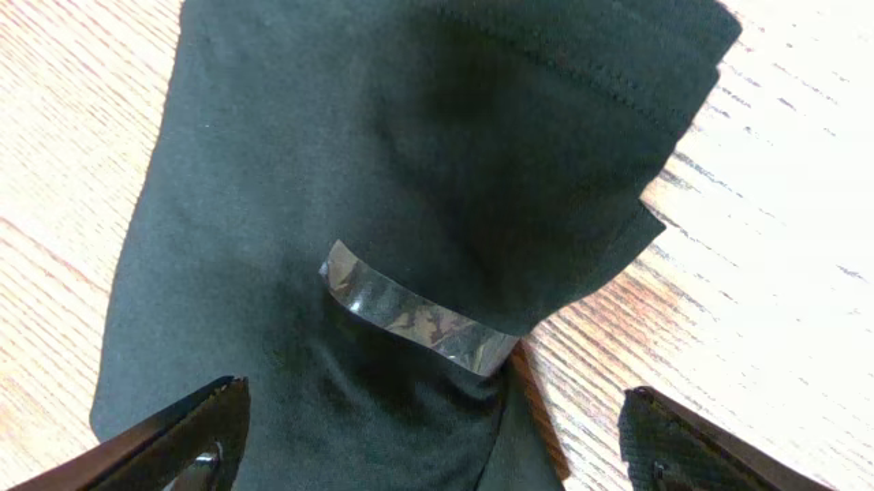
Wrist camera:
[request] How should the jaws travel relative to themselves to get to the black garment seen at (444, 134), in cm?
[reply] right 0.2cm, up 4.9cm, forward 3.9cm
